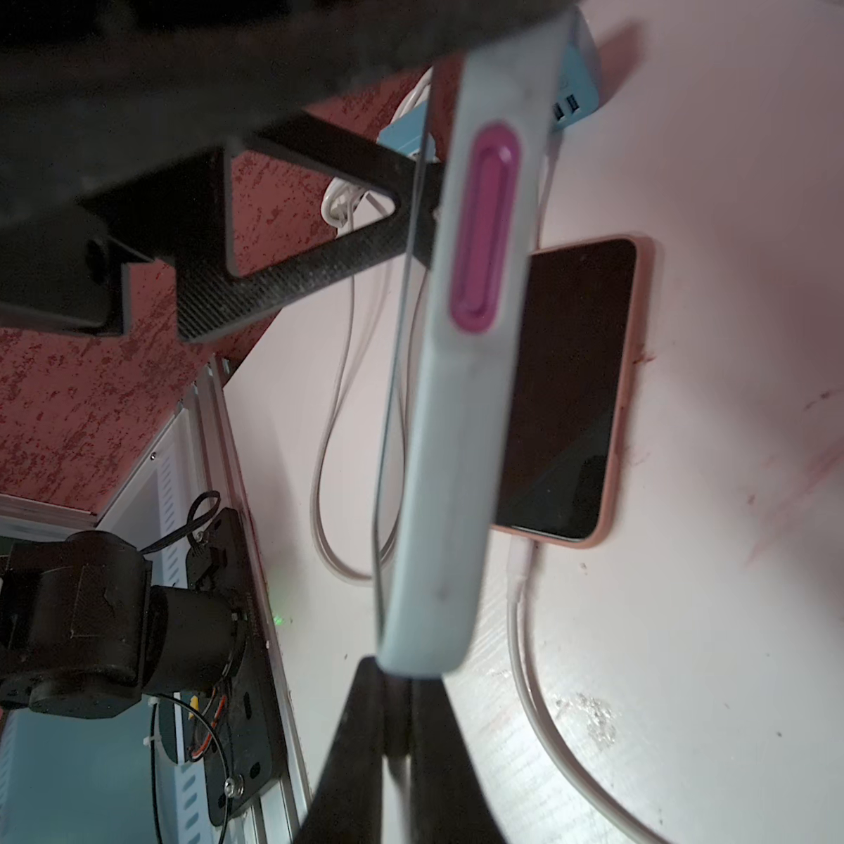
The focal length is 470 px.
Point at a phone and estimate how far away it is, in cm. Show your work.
Position in the image: (575, 349)
Edges: (551, 542), (591, 242)
Apparent span = √((591 − 551)² + (542 − 242)²) = 303 px
Physical span ≈ 14.7 cm
Depth = focal length × physical span ÷ apparent span = 470 × 14.7 ÷ 303 = 22.8 cm
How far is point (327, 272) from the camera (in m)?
0.125
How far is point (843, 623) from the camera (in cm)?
15.5
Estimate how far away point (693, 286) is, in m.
0.221
